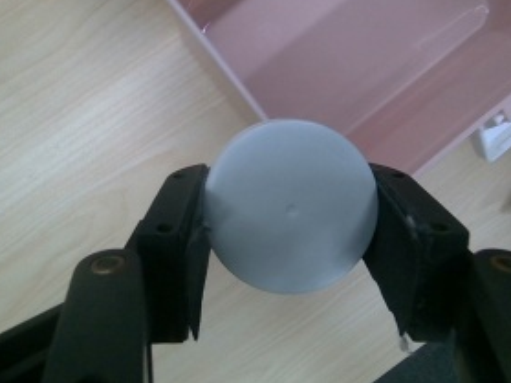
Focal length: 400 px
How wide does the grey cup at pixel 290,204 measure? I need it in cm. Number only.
4.0
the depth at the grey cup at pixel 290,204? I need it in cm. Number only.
9.0
